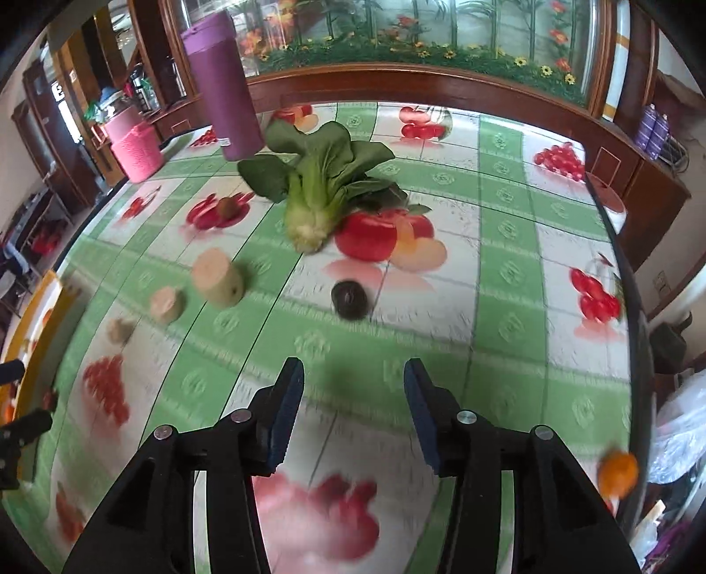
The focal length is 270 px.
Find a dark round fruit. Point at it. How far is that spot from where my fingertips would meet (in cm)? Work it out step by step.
Where the fingertips would meet: pixel (353, 369), depth ~ 12.9 cm
Dark round fruit: pixel (350, 300), depth ~ 16.1 cm
Forward = object depth - fingertip depth = 16.1 - 12.9 = 3.2 cm
Right of the fingertips ~ -0.2 cm
Down from the fingertips ~ -3.3 cm
Total distance = sqrt(forward**2 + right**2 + down**2) = sqrt(3.2**2 + (-0.2)**2 + (-3.3)**2) = 4.6 cm
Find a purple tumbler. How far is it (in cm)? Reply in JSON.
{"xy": [221, 88], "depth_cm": 23.2}
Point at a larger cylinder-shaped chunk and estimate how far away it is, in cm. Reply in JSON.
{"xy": [219, 277], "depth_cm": 16.8}
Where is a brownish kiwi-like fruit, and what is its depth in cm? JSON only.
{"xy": [227, 206], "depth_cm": 23.3}
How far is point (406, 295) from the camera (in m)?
0.181
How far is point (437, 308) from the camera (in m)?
0.173
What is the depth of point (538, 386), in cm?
13.5
